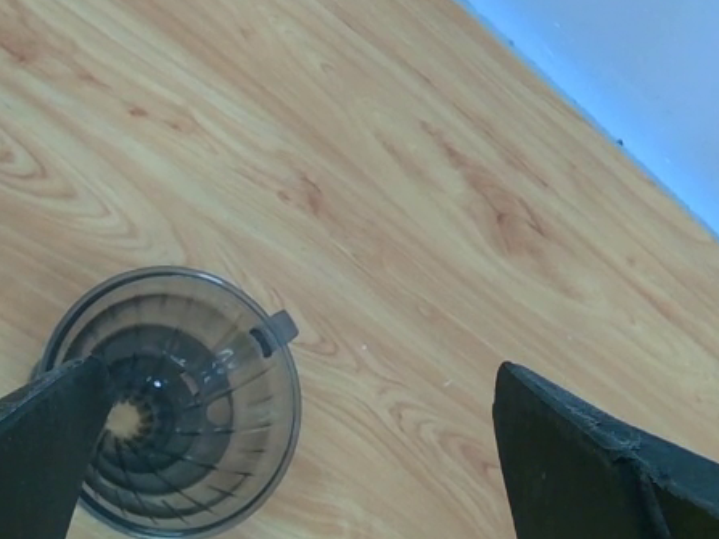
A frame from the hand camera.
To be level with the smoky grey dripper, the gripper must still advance 84 millimeters.
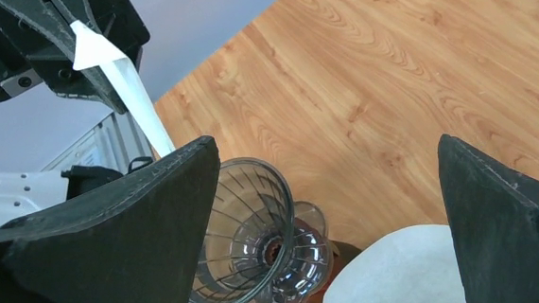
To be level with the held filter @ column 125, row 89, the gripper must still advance 27 millimeters.
